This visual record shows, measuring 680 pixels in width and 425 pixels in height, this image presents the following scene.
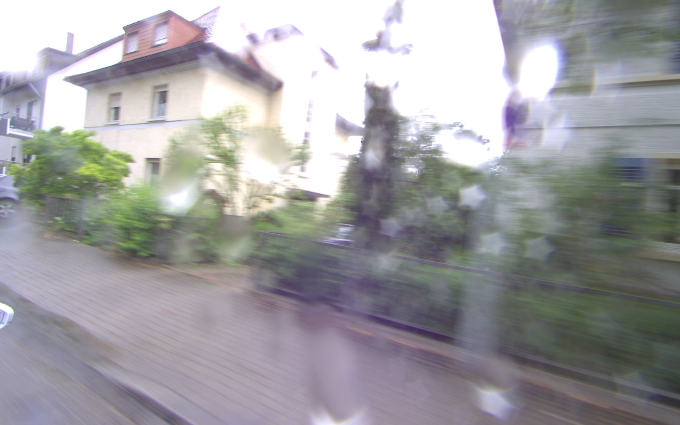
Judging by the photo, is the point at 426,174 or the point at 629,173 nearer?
the point at 629,173

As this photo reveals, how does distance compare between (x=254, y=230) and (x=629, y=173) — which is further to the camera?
(x=254, y=230)

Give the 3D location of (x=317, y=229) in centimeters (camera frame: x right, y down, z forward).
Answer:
(-38, 11, 569)

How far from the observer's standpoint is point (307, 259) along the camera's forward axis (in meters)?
5.24

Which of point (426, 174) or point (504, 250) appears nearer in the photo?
point (504, 250)

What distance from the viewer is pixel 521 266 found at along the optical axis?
6.71m

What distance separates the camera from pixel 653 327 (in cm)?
316

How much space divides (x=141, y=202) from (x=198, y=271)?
71.6 inches

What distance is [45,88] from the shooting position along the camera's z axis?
21218mm

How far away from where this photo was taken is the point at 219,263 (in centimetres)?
872

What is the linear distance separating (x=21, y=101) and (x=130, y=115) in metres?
15.8

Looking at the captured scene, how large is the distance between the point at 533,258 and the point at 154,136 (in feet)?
46.3

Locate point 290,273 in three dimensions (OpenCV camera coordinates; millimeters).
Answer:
(-753, 730, 5181)

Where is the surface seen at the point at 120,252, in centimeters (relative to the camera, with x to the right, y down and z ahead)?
(-459, 61, 726)

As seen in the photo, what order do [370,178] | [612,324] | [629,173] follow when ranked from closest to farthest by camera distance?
1. [612,324]
2. [370,178]
3. [629,173]

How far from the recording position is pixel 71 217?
9001mm

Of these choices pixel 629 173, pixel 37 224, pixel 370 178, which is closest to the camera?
pixel 370 178

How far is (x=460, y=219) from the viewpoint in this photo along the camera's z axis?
42.9 ft

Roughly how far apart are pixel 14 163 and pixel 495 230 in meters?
32.4

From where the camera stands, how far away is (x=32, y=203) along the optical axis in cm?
1003

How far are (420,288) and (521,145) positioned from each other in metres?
1.89

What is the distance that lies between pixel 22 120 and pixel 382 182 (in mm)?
26161

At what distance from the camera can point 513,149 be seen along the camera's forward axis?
3.47 metres
